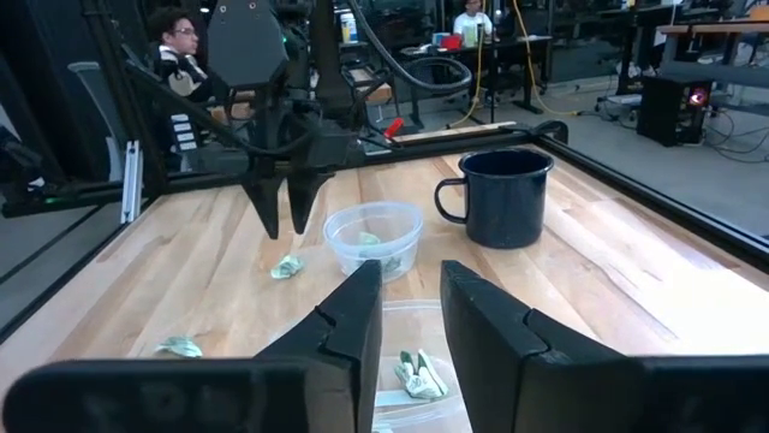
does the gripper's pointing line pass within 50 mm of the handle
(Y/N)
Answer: N
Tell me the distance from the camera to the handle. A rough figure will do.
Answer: about 459 mm
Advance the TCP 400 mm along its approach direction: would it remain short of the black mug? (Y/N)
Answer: N
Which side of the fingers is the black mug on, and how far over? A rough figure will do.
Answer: right 111 mm
